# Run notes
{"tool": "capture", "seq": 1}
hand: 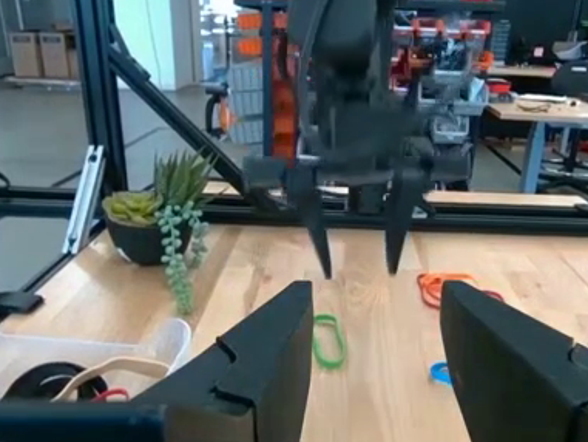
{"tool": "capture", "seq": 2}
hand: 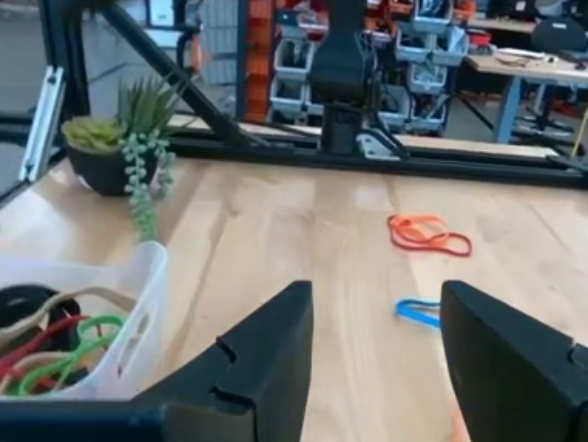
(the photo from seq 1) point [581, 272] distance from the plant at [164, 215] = 0.48 m
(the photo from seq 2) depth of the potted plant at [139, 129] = 0.54 m
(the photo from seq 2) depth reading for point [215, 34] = 2.52 m
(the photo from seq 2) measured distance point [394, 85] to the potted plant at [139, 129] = 1.79 m
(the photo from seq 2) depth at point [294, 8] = 2.12 m
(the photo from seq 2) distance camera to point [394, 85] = 2.16 m
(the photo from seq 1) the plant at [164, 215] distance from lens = 0.55 m
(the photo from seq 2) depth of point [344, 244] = 0.50 m
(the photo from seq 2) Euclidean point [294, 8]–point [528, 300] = 1.96 m
